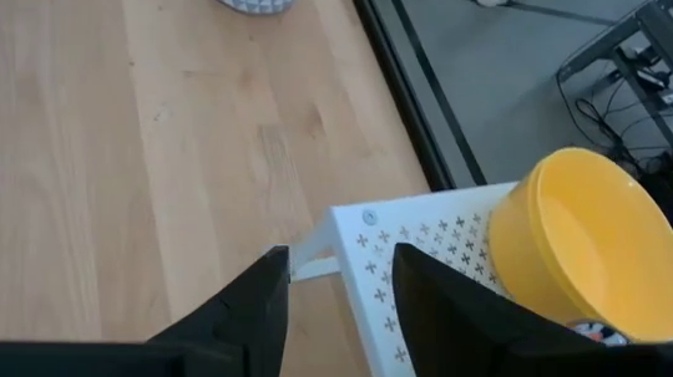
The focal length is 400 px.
Is the yellow bowl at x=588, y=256 left or right of the gripper, and by how much?
right: 194 mm

How far does the TCP still need to travel forward to reach the level of the yellow bowl?
153 mm

